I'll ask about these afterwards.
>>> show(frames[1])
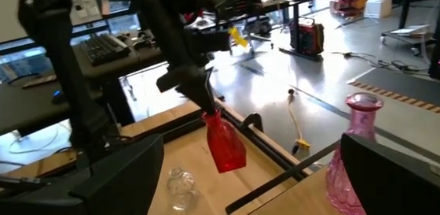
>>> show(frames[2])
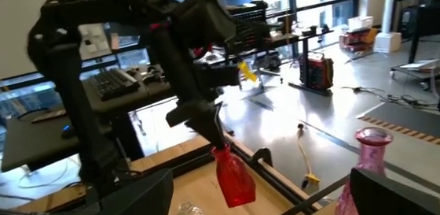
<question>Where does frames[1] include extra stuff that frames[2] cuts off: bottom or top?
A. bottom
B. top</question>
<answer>A</answer>
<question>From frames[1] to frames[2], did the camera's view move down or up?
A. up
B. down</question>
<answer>A</answer>
